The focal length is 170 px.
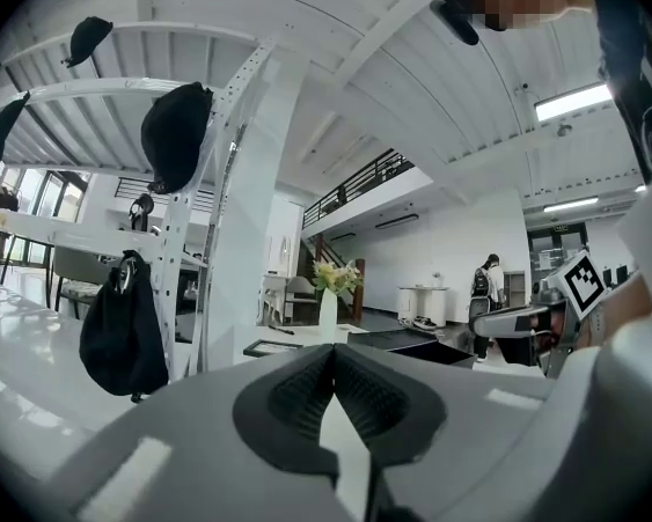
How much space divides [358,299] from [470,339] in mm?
2202

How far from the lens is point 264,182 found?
0.81 meters

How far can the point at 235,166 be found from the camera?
0.75 metres

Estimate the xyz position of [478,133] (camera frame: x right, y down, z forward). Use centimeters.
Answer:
(190.1, -161.2, 144.9)

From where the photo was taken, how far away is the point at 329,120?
14.419 feet

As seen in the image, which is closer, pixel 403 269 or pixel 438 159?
pixel 438 159

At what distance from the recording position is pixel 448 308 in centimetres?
294.3

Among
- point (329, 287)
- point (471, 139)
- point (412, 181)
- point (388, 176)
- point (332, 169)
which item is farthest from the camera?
point (332, 169)

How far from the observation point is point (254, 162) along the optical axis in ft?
2.60

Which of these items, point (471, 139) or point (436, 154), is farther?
point (436, 154)

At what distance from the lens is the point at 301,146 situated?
569.1cm

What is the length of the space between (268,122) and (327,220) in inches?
168.78

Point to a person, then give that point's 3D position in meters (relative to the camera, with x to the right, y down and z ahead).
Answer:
[481,286], at (2.185, 0.366, 1.954)

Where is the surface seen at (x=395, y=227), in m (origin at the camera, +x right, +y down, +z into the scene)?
(1.784, -0.870, 4.260)

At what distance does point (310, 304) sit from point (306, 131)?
547.4cm

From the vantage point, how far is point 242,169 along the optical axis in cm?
76.1

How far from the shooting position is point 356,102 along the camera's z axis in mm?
1350

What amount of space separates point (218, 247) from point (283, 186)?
21.751 ft
